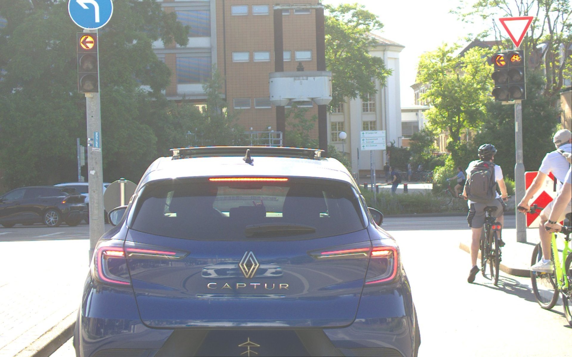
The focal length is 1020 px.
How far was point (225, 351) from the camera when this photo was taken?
4.91 meters

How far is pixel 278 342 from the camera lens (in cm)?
479

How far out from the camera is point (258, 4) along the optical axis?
261ft

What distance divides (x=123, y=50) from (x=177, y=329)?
50617 millimetres

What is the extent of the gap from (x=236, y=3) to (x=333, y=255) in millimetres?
75820

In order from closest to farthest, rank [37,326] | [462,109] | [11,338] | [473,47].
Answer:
[11,338], [37,326], [473,47], [462,109]

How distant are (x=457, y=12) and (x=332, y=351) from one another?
6534 centimetres

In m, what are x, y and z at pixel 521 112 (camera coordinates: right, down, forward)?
(9.20, -2.40, 39.50)

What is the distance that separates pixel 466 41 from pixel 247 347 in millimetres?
66951

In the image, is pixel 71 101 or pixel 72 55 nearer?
pixel 71 101

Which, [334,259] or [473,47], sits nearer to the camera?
[334,259]

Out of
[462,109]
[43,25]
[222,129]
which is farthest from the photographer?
[462,109]

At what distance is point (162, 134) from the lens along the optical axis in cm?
5438

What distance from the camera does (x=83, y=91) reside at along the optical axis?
173ft

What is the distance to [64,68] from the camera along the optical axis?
174 ft

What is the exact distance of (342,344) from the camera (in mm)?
4886

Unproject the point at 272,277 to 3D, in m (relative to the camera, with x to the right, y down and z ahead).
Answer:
(-0.06, 0.49, 4.89)

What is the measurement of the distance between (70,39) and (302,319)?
157 ft

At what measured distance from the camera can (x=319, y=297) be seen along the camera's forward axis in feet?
16.2

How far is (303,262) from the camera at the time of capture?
4918 millimetres

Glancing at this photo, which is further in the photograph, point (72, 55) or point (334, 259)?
point (72, 55)

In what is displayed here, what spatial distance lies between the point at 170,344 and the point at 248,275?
0.51 m

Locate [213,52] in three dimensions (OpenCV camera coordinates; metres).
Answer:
(-5.51, -9.49, 79.50)
